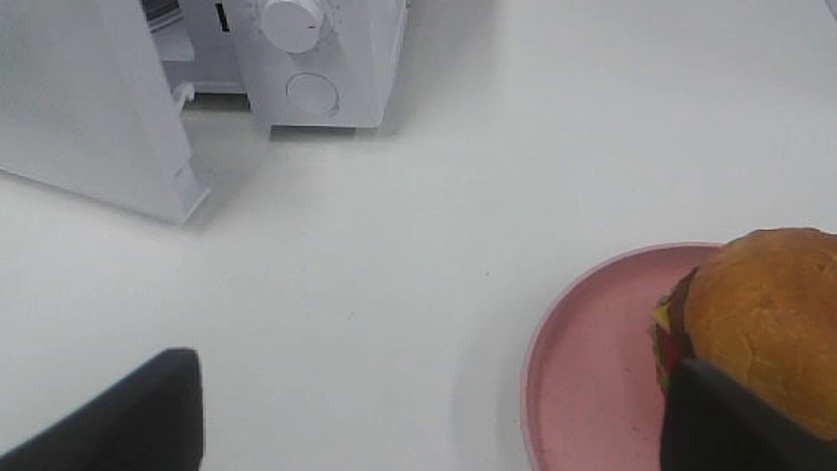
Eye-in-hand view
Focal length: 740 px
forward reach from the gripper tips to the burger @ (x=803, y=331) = 15.5 cm
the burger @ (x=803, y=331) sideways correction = 14.6 cm to the right
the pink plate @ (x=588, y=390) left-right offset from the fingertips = 7.9 cm to the right
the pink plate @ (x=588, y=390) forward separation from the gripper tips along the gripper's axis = 21.7 cm
